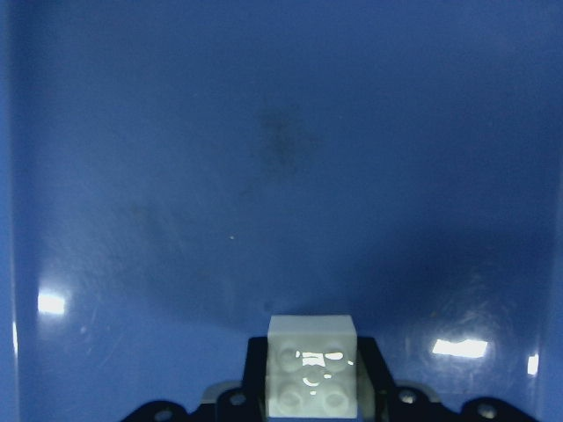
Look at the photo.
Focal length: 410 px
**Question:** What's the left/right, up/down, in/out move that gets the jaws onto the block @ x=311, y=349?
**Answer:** left 0.003 m / up 0.011 m / back 0.016 m

